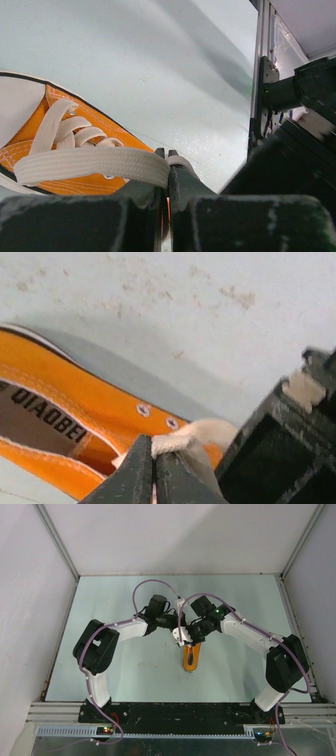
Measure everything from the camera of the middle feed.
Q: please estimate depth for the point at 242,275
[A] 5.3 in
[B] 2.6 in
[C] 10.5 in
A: [C] 10.5 in
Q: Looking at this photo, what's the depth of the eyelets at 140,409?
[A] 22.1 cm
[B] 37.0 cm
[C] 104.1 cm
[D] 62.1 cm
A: [A] 22.1 cm
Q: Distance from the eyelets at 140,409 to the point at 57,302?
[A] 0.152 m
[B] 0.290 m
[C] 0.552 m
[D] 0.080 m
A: [D] 0.080 m
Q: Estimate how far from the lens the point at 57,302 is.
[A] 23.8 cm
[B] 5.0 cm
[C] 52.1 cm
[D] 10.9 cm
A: [A] 23.8 cm
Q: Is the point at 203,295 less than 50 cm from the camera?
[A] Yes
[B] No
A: [A] Yes
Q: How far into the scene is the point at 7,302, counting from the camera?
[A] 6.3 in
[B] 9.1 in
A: [B] 9.1 in
